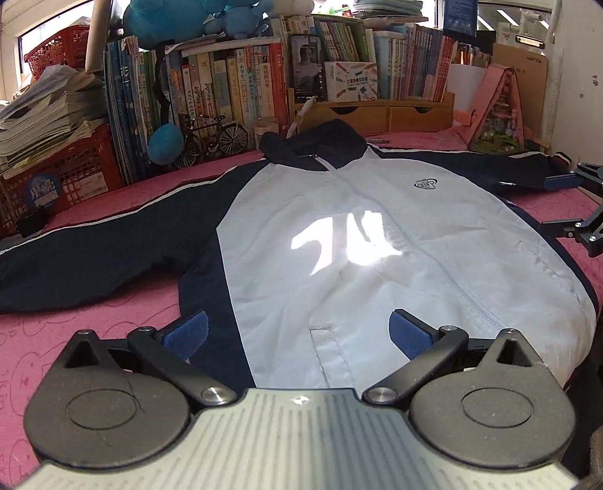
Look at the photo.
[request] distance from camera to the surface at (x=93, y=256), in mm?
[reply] Approximately 291 millimeters.
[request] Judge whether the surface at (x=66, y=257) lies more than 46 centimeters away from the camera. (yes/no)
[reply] no
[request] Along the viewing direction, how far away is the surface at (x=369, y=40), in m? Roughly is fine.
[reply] That's 0.55 meters.
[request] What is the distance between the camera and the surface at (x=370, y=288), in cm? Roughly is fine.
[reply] Depth: 24 centimeters.
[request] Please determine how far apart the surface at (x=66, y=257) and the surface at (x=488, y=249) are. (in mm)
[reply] Somewhere around 536 millimeters.
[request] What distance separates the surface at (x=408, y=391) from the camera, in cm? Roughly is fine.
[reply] I'd estimate 6 centimeters.
